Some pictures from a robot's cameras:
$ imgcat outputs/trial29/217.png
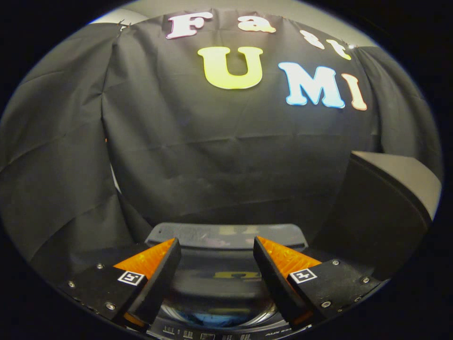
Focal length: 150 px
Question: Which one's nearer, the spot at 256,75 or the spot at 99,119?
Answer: The spot at 99,119.

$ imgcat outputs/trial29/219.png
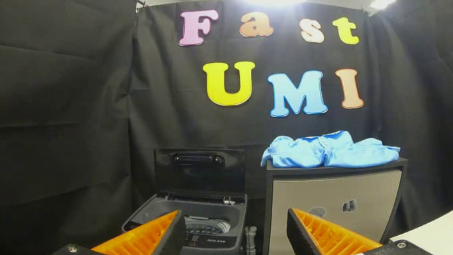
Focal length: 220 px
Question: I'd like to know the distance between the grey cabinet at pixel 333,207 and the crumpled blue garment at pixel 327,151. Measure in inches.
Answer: 6.9 inches.

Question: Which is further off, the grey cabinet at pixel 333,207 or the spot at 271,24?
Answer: The spot at 271,24.

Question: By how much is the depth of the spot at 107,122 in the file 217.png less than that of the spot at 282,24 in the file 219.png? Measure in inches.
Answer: 37.9 inches.

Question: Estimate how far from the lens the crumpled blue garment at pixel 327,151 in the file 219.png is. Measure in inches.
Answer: 20.7 inches.

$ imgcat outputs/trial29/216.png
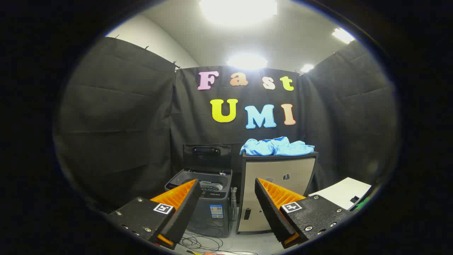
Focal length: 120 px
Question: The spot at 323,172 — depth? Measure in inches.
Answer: 35.5 inches.

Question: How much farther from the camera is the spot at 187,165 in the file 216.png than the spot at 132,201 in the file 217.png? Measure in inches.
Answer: 11.9 inches.

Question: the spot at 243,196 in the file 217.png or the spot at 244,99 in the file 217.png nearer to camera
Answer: The spot at 244,99 in the file 217.png.

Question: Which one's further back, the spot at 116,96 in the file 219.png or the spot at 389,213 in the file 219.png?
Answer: The spot at 116,96 in the file 219.png.

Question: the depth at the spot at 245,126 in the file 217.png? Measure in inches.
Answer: 21.8 inches.

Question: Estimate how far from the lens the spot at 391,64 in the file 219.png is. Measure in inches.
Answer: 44.2 inches.

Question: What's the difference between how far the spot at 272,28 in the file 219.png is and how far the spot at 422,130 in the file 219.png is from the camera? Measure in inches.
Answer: 18.3 inches.

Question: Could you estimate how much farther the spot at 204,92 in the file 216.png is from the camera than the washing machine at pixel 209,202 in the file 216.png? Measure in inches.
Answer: 34.4 inches.

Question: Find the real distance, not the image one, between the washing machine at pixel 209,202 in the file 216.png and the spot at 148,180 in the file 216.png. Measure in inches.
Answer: 28.1 inches.

